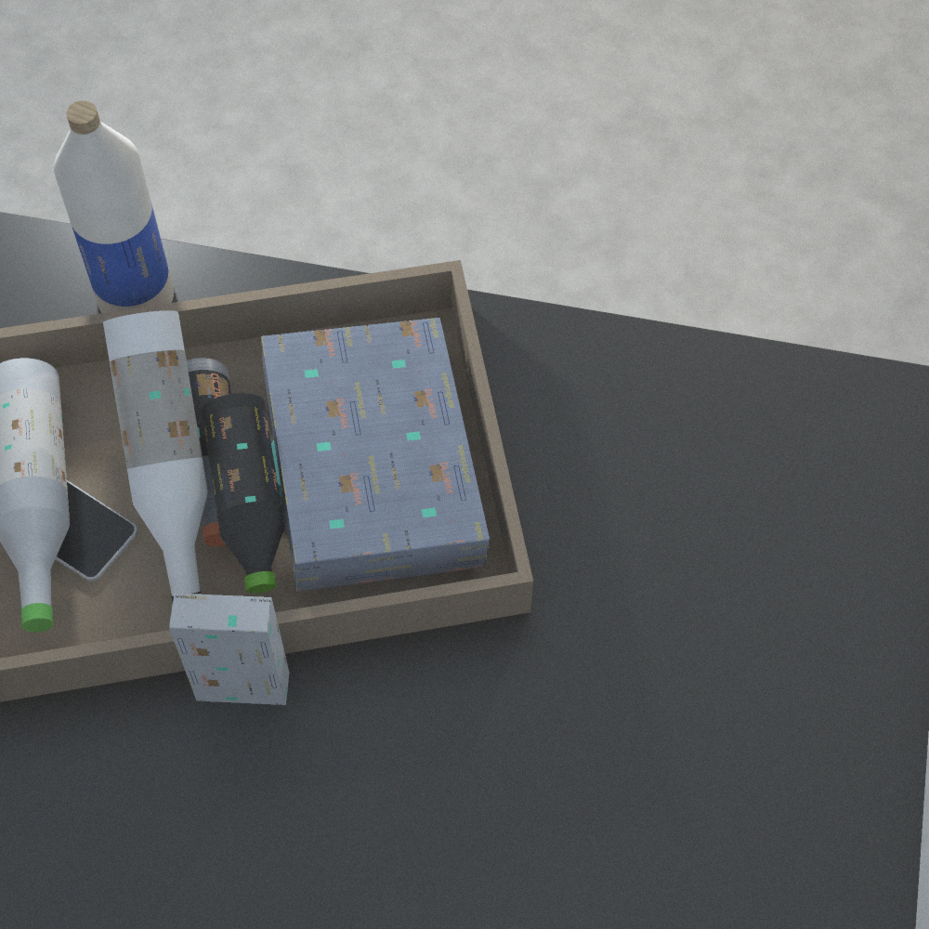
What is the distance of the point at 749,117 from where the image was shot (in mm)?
3158

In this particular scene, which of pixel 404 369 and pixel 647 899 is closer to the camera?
pixel 647 899

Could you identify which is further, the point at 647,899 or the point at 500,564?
the point at 500,564

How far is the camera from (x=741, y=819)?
1.604m

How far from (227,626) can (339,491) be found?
0.227 metres

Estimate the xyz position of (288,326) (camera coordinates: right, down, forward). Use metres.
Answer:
(-0.198, -0.155, 1.867)

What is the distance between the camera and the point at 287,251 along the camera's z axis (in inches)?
118.14

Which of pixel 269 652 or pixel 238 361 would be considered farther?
pixel 238 361

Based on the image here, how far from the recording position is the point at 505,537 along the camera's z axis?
67.50 inches

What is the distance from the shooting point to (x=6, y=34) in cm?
325.8

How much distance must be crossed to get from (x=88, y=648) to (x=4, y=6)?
6.831 feet

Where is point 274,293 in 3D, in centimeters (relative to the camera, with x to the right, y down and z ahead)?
(-20.8, -18.8, 181.6)

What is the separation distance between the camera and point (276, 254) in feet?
9.835

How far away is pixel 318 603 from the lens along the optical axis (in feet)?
5.618

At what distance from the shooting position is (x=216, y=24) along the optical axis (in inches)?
128.82

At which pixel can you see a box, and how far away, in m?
(230, 647), 1.538 m

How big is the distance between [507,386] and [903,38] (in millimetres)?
1795

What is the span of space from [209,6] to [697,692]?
2122 millimetres
